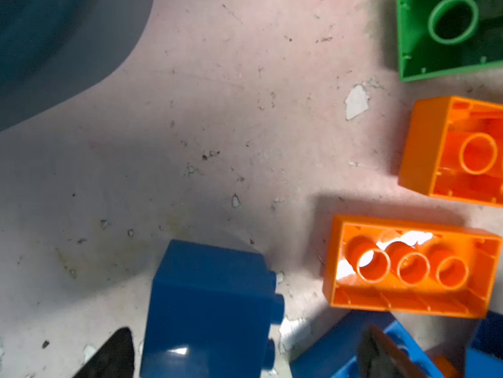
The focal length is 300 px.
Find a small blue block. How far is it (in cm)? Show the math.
Location: (216, 305)
Edge pixels: (149, 307), (270, 326)
Apparent span = √((270 − 149)² + (326 − 307)²) = 122 px
Real span ≈ 3.8 cm
Depth = focal length × real span / apparent span = 300 × 3.8 / 122 = 9.3 cm
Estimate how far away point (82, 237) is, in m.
0.119
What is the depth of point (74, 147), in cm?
11.4
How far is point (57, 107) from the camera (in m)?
0.112
